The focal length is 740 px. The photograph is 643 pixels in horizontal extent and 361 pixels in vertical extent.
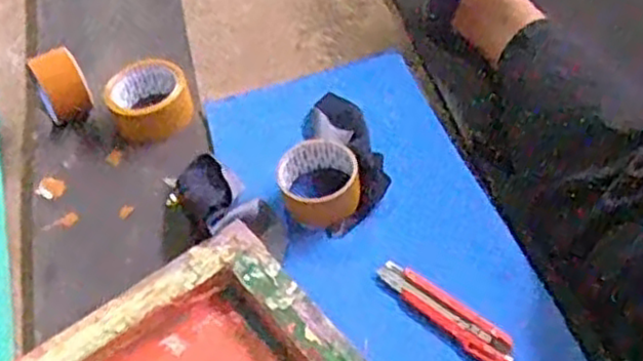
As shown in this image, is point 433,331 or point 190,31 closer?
point 433,331

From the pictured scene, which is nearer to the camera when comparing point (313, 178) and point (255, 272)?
point (255, 272)

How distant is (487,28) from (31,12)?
650 millimetres

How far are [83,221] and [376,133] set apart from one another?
0.33 metres

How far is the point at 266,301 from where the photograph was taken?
68.0 cm

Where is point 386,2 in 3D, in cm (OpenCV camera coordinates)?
(8.8, -24.3, 101.9)

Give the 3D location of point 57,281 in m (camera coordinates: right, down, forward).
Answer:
(-0.273, 0.105, 0.770)

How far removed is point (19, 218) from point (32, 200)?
0.02m

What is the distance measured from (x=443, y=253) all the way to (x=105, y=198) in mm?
375

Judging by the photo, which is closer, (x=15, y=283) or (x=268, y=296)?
(x=268, y=296)

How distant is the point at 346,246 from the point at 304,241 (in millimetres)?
44

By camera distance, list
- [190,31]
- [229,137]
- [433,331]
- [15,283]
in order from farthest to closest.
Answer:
[190,31] → [229,137] → [15,283] → [433,331]

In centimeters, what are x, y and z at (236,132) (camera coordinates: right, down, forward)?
(-9.8, -5.5, 85.8)

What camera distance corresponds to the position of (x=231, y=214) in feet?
2.43

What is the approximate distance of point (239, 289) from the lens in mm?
692

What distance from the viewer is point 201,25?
1.04 meters

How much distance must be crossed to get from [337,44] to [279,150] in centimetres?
20.9

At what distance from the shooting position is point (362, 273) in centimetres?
71.7

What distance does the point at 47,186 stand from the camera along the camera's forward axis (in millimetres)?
823

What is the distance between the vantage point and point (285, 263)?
73.9 cm

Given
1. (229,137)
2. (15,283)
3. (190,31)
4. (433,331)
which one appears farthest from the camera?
(190,31)

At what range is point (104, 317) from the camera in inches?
27.05

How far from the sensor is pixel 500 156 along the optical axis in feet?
2.67
